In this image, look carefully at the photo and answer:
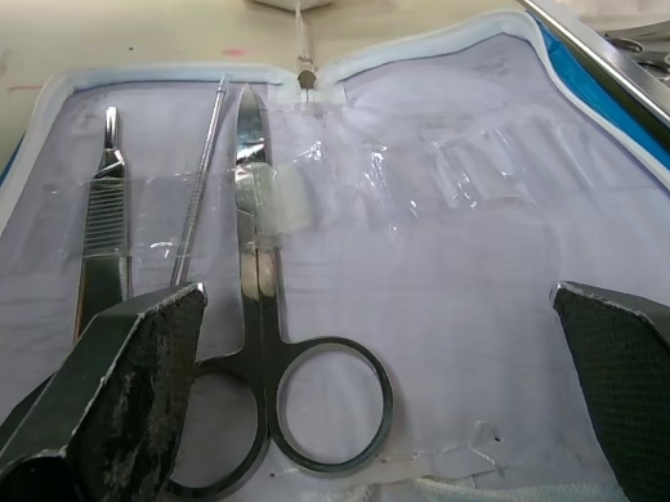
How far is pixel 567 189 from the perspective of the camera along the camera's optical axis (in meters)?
0.127

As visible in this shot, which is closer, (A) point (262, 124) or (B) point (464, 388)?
(B) point (464, 388)

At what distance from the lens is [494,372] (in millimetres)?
97

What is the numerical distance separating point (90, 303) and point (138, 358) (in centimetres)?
4.6

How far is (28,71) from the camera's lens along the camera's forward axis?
18.4 centimetres

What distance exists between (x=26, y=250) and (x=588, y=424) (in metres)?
0.124

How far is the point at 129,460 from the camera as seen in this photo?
0.063m

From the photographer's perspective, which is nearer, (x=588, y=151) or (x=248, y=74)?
(x=588, y=151)

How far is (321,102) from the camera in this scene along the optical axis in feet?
0.530

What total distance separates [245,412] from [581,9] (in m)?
0.225

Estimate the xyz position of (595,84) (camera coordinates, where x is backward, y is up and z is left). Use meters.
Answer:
(-0.168, 0.055, -0.086)

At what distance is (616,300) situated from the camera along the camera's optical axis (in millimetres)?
82

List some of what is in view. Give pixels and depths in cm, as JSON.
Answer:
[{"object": "scissors", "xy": [263, 352], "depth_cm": 10.1}, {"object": "thin probe", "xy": [199, 183], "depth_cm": 13.5}]

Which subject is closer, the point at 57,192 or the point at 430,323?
the point at 430,323

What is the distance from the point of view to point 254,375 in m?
0.098

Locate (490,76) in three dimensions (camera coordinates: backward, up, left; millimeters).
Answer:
(-169, 57, -51)

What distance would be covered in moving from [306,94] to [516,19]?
3.21 inches

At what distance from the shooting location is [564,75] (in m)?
0.172
